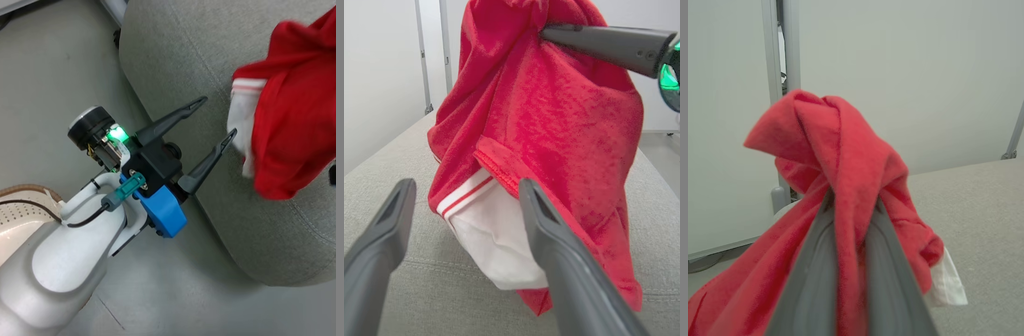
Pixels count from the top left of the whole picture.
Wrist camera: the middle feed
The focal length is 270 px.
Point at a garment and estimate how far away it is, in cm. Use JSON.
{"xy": [542, 115], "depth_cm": 16.9}
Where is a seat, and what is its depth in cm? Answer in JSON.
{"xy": [431, 285], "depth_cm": 27.6}
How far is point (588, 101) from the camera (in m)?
0.159
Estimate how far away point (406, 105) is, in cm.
120.9
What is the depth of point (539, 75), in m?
0.176
